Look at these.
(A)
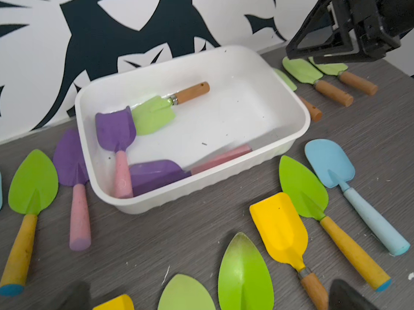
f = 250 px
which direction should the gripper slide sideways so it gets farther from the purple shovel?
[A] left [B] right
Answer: [B] right
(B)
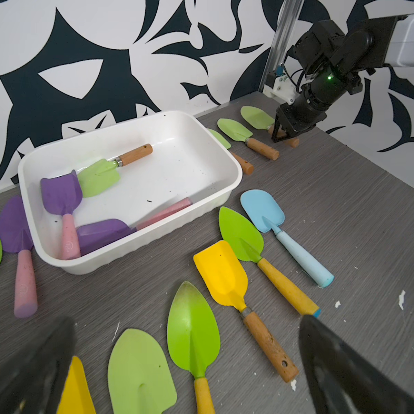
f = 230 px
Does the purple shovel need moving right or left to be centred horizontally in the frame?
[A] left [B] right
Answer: [B] right
